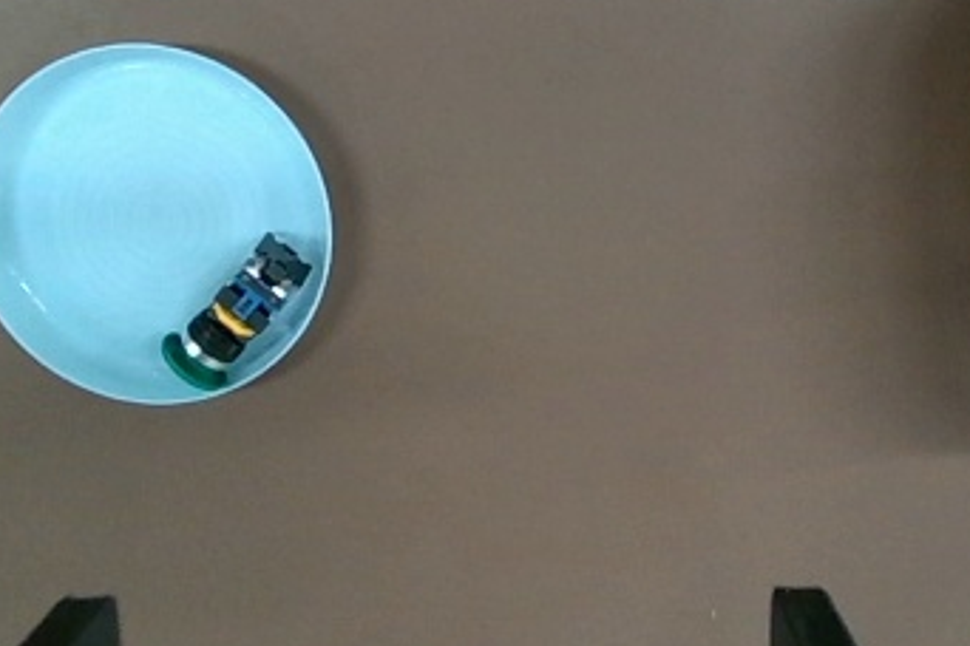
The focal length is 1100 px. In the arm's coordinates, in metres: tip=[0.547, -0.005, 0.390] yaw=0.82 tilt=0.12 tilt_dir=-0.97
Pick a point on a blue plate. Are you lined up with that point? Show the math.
Blue plate: pixel (131, 171)
Spot straight below the gripper: (522, 153)
Error right in the picture ≈ -0.200 m
Error up in the picture ≈ -0.005 m
Picture right, in the arm's axes = (cos(yaw), sin(yaw)) = (cos(0.82), sin(0.82)) = (0.682, 0.731)
Picture up, in the arm's axes = (-sin(yaw), cos(yaw)) = (-0.731, 0.682)
Move = error right · picture right + error up · picture up = -0.200 · (0.682, 0.731) + (-0.005) · (-0.731, 0.682) = (-0.133, -0.150) m
New position = tip + move = (0.547, -0.005) + (-0.133, -0.150) = (0.414, -0.155) m
Distance to move = √((-0.133)² + (-0.150)²) = 0.200 m
Lined up (within 0.02 m)? 0.200 ≥ 0.02, so no
